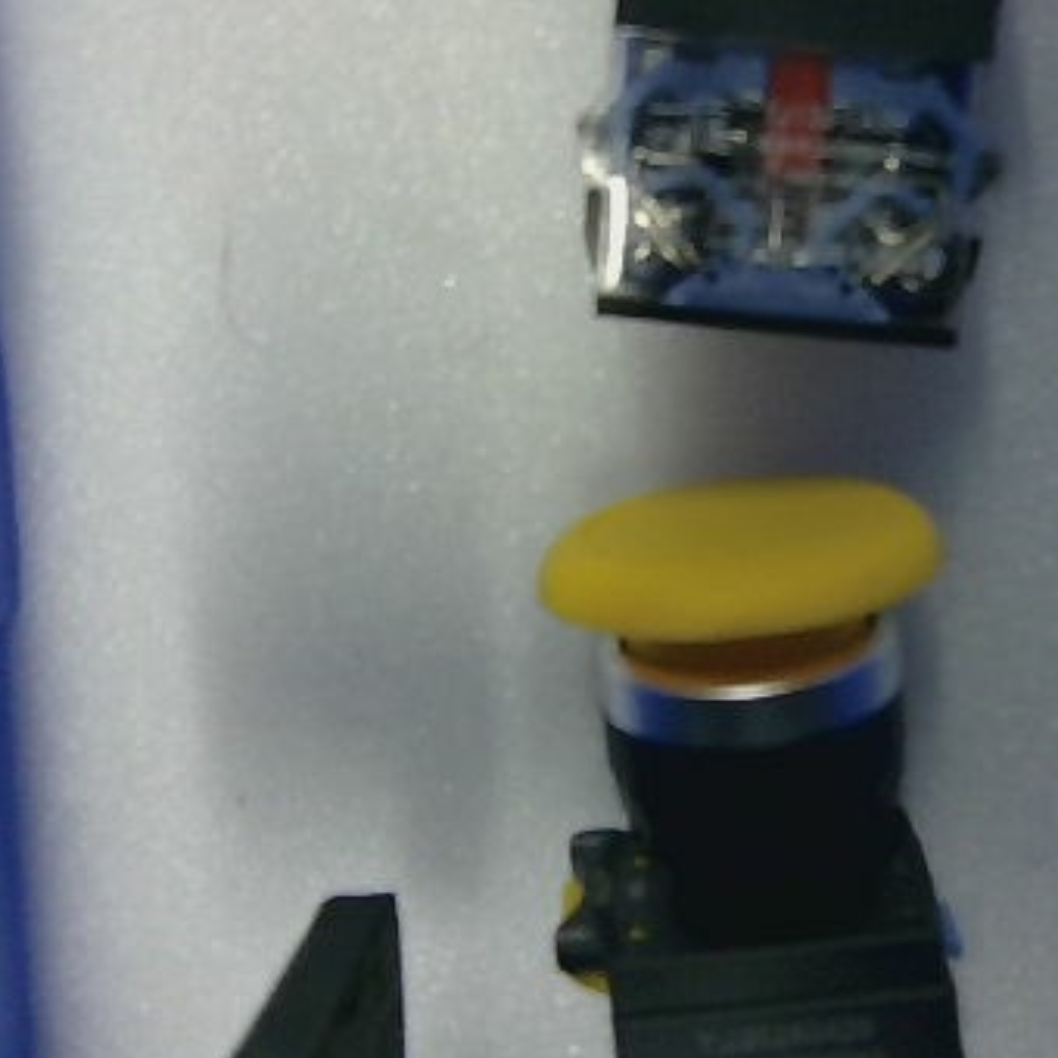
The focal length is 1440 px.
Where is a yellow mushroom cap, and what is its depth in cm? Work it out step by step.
Location: (717, 561)
Endpoints: (542, 577), (938, 541)
Size in pixels = sqrt((938 - 542)^2 + (577 - 541)^2) = 398 px
Real size ≈ 3.9 cm
Distance from the camera = focal length * real size / size in pixels = 1440 * 3.9 / 398 = 14.1 cm
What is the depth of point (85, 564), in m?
0.160
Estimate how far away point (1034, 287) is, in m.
0.156
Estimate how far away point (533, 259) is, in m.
0.156
